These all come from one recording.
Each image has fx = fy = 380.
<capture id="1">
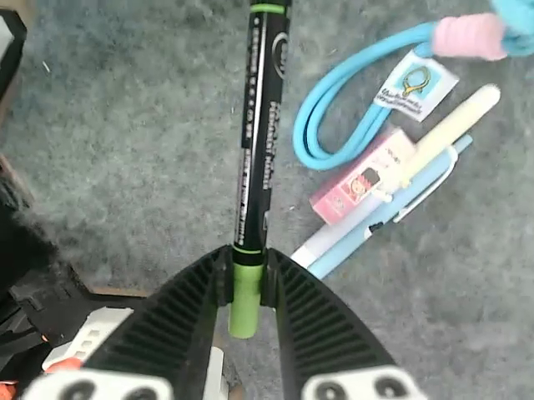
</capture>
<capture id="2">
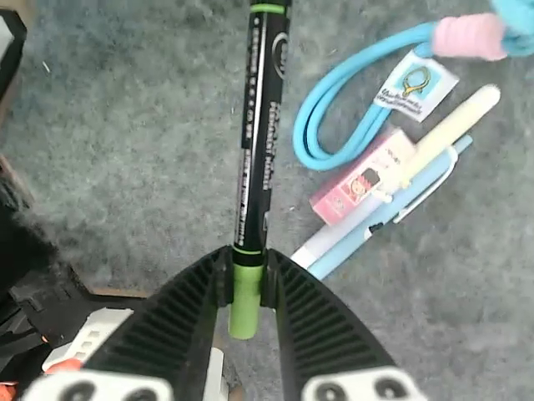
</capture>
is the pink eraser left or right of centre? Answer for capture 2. Right
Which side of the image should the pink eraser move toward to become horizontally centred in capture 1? Left
